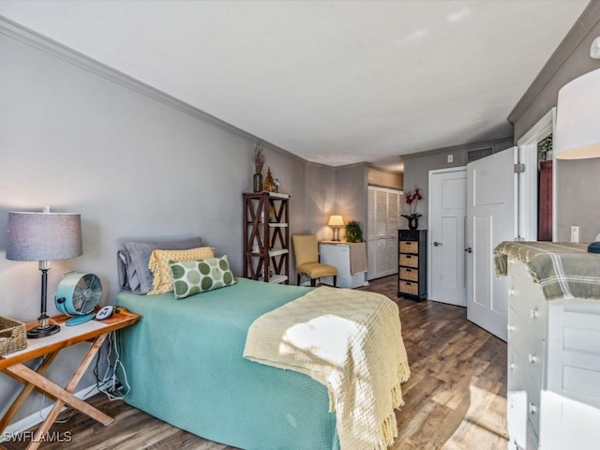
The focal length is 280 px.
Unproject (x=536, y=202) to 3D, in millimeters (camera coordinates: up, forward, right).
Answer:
(224, 2766, 2306)

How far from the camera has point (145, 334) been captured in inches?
73.8

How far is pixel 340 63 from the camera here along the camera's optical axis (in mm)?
2047

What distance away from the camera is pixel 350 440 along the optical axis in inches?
49.3

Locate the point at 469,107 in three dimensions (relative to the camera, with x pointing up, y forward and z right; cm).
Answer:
(118, 285, 170)

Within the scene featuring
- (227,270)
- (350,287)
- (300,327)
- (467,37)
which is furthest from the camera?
(350,287)

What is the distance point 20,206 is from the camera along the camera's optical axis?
1717 millimetres

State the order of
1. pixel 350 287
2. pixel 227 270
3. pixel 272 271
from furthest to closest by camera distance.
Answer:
pixel 350 287 → pixel 272 271 → pixel 227 270

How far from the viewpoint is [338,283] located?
16.4 ft

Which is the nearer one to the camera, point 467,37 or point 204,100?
point 467,37

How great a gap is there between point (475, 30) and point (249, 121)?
2.20 metres

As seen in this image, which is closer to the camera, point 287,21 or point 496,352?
point 287,21

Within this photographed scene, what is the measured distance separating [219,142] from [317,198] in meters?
2.50

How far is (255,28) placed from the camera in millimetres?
1677

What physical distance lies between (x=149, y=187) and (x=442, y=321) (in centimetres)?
356

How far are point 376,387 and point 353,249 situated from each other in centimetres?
358

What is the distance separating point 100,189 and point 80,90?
27.7 inches

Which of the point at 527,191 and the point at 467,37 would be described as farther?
the point at 527,191

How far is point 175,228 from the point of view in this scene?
2.71m

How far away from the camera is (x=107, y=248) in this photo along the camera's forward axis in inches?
85.4

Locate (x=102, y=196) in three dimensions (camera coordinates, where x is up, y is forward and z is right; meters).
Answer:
(0.22, 2.14, -1.49)

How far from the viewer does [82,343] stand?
78.0 inches

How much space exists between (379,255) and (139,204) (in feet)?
15.5
